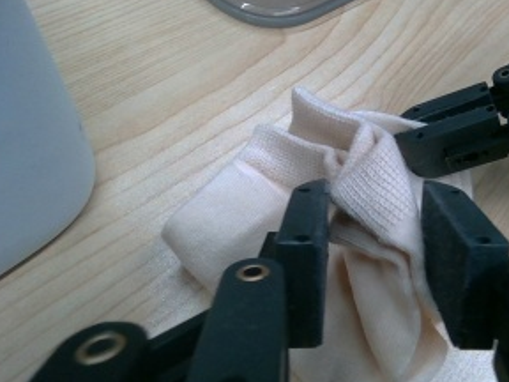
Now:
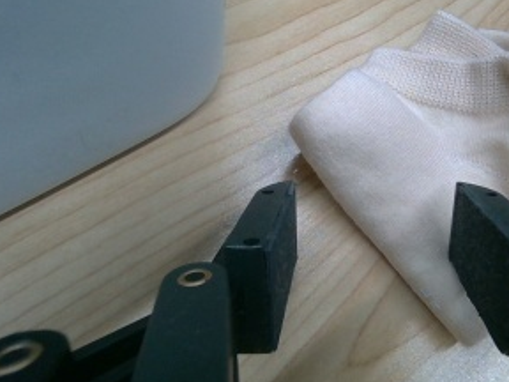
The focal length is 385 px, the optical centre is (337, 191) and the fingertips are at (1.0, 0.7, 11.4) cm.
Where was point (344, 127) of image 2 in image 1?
[215, 231]
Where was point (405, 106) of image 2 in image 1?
[278, 197]
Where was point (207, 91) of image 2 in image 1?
[79, 206]
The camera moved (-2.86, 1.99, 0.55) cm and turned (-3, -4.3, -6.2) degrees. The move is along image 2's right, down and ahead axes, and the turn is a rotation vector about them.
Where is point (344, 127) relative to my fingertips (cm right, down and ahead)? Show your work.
In image 1: (215, 231)
Lens distortion: small
Without the rotation = (215, 231) rotated by (3, 4.3, 6.2) degrees = (244, 199)
Parallax in x = 244 − 344 = -100 px
Pixels from centre = 244 − 337 = -93 px
Depth = (focal length × move right − pixels from centre × move ahead) ÷ parallax = (385 × (-2.86) − (-93) × 0.55) ÷ (-100) = (-1101.1 − (-51.15)) ÷ (-100) = -1049.95 ÷ (-100) = 10.5 cm
Right of the camera = (x − centre x) × depth ÷ focal length = (344 − 337) × 10.5 ÷ 385 = 0.2 cm
Down from the camera = (y − centre y) × depth ÷ focal length = (127 − 191) × 10.5 ÷ 385 = -1.7 cm
From the fingertips = (right, down, depth) − fingertips = (0.2, -1.7, 10.5) − (1.0, 0.7, 11.4) = (-0.8, -2.4, -0.9) cm
If I closed now, would that point be between the fingertips? no
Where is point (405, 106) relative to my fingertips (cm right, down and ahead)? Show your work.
In image 1: (278, 197)
Lens distortion: small
Without the rotation = (278, 197) rotated by (3, 4.3, 6.2) degrees = (308, 172)
Parallax in x = 308 − 405 = -97 px
Pixels from centre = 308 − 337 = -29 px
Depth = (focal length × move right − pixels from centre × move ahead) ÷ parallax = (385 × (-2.86) − (-29) × 0.55) ÷ (-97) = (-1101.1 − (-15.95)) ÷ (-97) = -1085.15 ÷ (-97) = 11.2 cm
Right of the camera = (x − centre x) × depth ÷ focal length = (405 − 337) × 11.2 ÷ 385 = 2.0 cm
Down from the camera = (y − centre y) × depth ÷ focal length = (106 − 191) × 11.2 ÷ 385 = -2.5 cm
From the fingertips = (right, down, depth) − fingertips = (2.0, -2.5, 11.2) − (1.0, 0.7, 11.4) = (1.0, -3.2, -0.2) cm
If I closed now, would that point be between the fingertips? no
